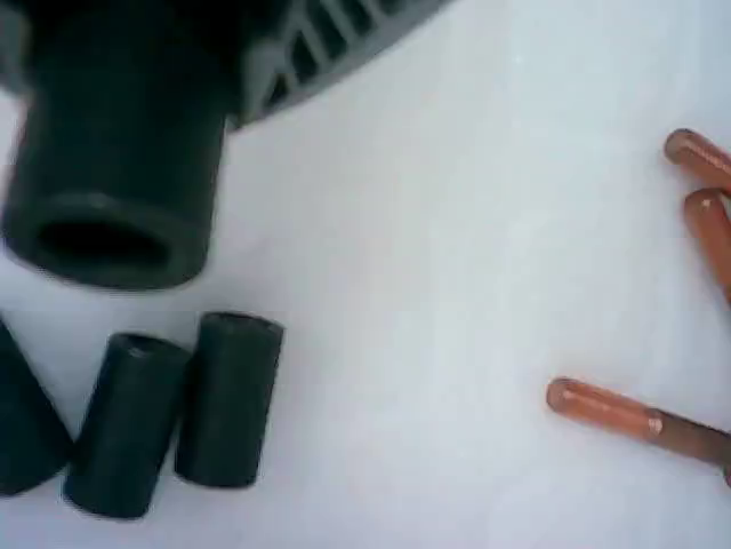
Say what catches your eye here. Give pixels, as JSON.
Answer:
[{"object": "black sleeve", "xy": [115, 172]}]

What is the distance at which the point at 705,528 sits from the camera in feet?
0.635

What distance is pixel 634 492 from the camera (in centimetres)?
19.7

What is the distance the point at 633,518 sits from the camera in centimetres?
19.6
